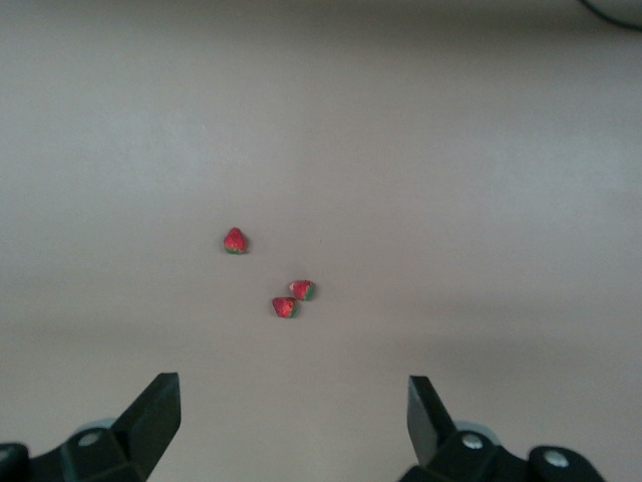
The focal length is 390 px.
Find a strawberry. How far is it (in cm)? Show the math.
Location: (302, 288)
Opposite edges: (289, 290), (314, 290)
Size in pixels = 314 − 289 = 25 px
Real size ≈ 3.8 cm
Distance from the camera = focal length × real size ÷ size in pixels = 390 × 3.8 ÷ 25 = 59.3 cm
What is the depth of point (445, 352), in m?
0.609
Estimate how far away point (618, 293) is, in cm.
59.8
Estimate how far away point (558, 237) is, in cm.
59.0
